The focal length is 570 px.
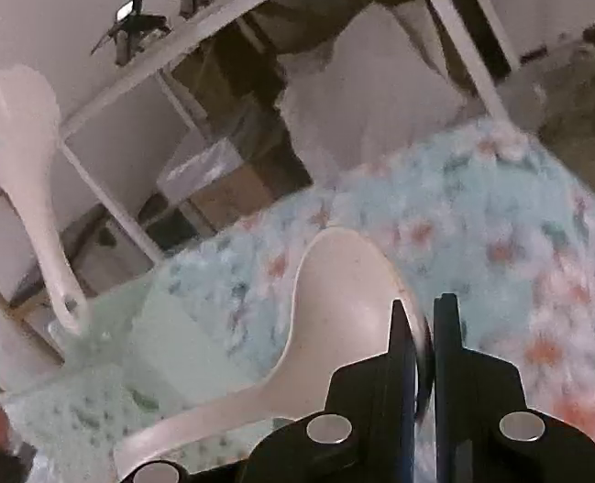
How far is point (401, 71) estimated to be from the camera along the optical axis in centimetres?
161.0

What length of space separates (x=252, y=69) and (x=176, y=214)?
0.70m

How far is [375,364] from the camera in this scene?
0.10 metres

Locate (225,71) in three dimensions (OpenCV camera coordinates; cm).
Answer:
(-29.9, -65.0, 213.9)

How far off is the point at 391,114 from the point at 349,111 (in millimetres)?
127

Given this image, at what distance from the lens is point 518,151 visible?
457mm

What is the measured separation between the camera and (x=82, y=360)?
1.000 feet

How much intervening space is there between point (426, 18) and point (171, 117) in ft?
5.19

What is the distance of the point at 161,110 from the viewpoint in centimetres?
279.6

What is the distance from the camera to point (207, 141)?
5.529 feet

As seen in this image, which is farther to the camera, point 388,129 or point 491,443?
point 388,129

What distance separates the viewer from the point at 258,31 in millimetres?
2483

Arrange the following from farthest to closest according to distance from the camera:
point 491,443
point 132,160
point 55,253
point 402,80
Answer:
point 132,160
point 402,80
point 55,253
point 491,443

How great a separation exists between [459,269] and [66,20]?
8.935 feet

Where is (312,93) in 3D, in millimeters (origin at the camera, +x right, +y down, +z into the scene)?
(35, -426, 1607)

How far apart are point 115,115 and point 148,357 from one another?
8.297 feet

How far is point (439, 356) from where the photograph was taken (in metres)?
0.10

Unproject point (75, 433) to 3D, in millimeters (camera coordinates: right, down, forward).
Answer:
(-153, 128, 346)

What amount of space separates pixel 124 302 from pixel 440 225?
236 mm

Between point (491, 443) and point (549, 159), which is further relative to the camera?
point (549, 159)

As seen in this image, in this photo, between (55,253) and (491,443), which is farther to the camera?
(55,253)

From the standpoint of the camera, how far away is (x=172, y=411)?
1.016 ft

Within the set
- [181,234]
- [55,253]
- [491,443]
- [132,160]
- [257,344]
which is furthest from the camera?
[132,160]
